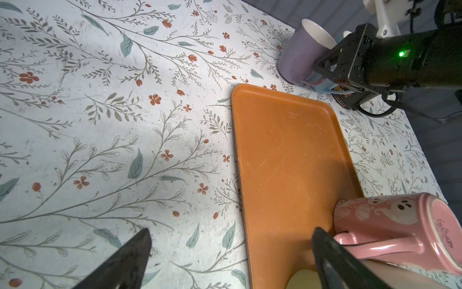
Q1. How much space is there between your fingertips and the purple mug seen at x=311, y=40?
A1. 33.4 cm.

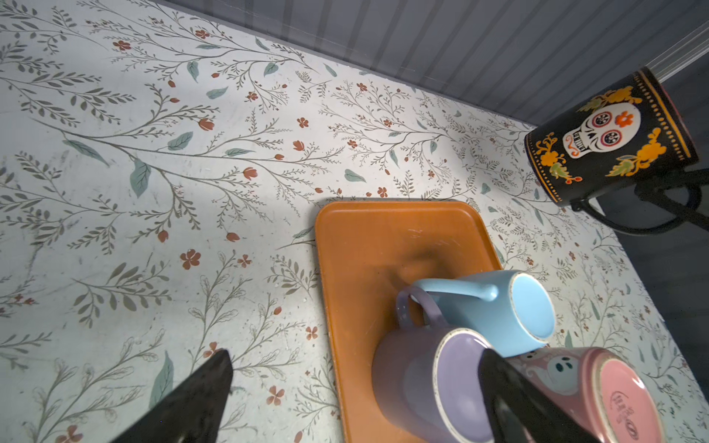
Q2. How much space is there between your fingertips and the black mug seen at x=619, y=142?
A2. 32.1 cm.

